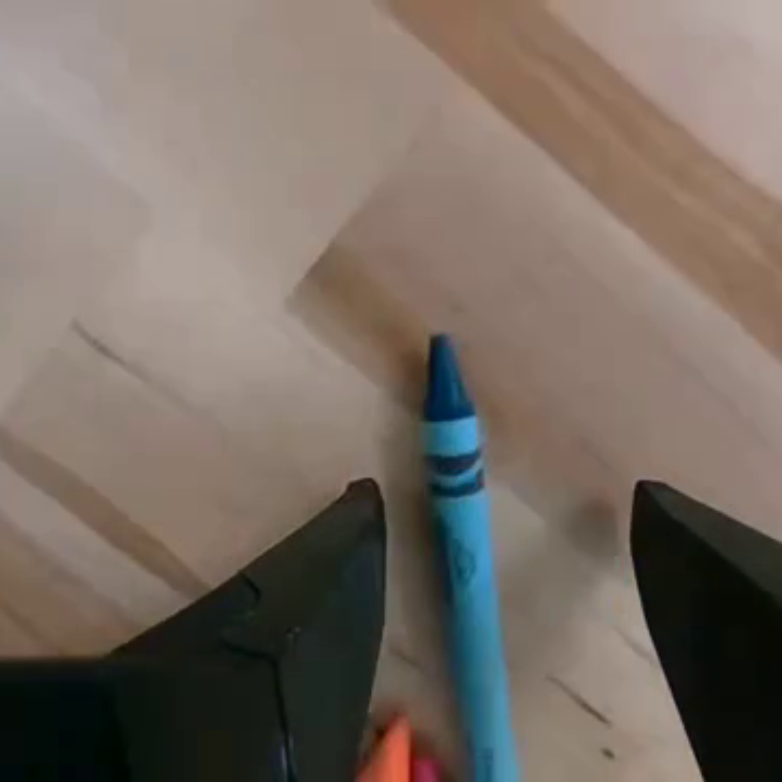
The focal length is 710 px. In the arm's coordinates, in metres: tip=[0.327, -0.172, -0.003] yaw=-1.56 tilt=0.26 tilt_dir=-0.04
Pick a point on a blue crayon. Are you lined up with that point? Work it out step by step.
Blue crayon: at (459, 522)
Where the gripper would land: (519, 502)
Offset right in the image: about -0.009 m
Offset up in the image: about -0.002 m
Image right, in the arm's axes = (cos(yaw), sin(yaw)) = (cos(-1.56), sin(-1.56)) = (0.011, -1.000)
Image up, in the arm's axes = (-sin(yaw), cos(yaw)) = (1.000, 0.011)
Move = offset right * image right + offset up * image up = -0.009 * (0.011, -1.000) + (-0.002) * (1.000, 0.011) = (-0.002, 0.009) m
Target = tip + move = (0.327, -0.172) + (-0.002, 0.009) = (0.325, -0.163) m
Distance to move = sqrt((-0.002)^2 + 0.009^2) = 0.009 m
Lined up (within 0.02 m)? 0.009 < 0.02, so yes
